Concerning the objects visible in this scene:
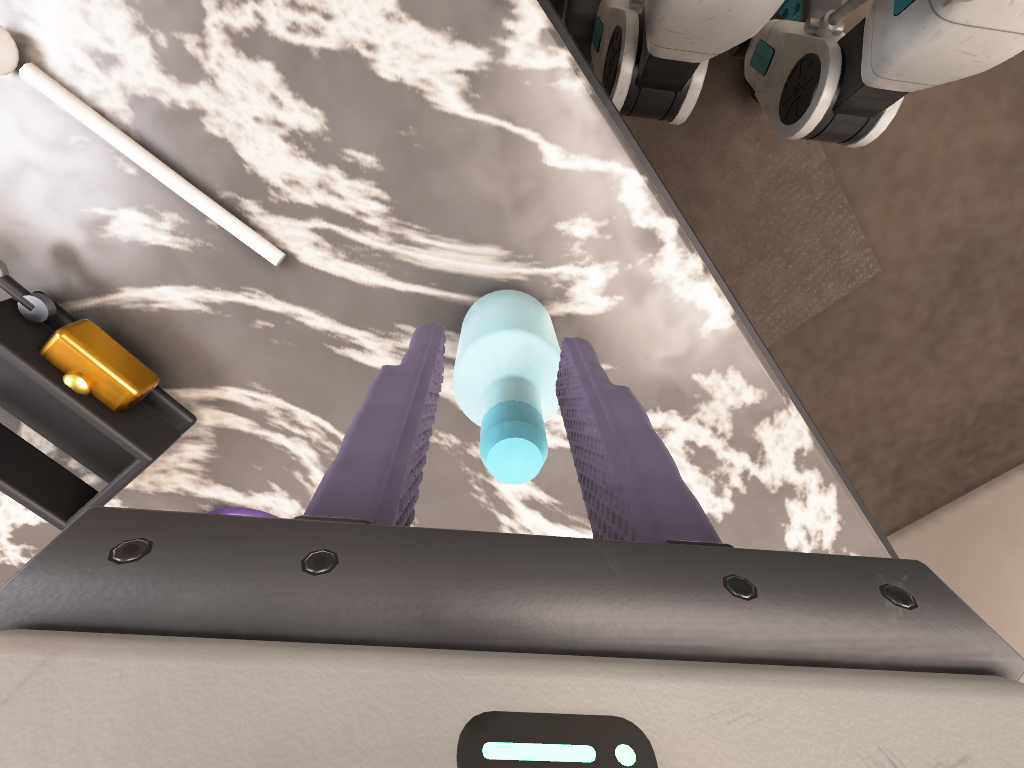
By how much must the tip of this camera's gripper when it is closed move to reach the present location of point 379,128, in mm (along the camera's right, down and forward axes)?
(-71, -134, 85)

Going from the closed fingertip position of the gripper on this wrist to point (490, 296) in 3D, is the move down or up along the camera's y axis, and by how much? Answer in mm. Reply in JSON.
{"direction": "up", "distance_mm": 44}

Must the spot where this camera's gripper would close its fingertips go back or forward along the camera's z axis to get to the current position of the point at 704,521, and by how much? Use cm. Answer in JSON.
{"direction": "back", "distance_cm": 10.3}

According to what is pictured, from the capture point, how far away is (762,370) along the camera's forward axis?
36.5cm

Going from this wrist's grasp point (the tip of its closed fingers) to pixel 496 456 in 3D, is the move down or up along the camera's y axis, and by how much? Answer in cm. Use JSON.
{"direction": "down", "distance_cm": 3.8}

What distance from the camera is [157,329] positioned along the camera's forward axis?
33.6cm

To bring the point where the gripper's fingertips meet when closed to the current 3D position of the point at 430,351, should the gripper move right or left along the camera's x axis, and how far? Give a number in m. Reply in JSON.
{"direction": "left", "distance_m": 0.023}

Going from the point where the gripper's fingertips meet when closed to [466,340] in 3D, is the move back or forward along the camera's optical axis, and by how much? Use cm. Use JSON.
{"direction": "forward", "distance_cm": 6.4}

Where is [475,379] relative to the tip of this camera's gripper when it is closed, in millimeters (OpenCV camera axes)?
(-14, 8, 44)

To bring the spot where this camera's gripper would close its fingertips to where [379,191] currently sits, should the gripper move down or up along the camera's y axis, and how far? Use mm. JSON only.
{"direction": "up", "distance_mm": 104}

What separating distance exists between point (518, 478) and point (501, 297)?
13.6 cm

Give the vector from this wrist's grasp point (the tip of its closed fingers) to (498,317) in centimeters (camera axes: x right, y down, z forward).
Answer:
(-0.3, -2.5, 6.8)

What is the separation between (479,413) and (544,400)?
0.108ft

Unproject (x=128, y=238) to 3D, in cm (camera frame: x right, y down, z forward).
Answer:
(-23.1, -8.8, 31.3)

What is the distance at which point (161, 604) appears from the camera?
0.06 m

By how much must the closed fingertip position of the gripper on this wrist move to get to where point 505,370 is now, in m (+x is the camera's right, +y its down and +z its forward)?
(0.001, 0.004, 0.038)

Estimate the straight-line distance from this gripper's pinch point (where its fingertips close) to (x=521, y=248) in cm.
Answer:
13.8

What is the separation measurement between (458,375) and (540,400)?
0.145ft

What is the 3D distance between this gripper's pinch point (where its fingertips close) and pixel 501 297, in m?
0.11

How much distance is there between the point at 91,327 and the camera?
0.31 m
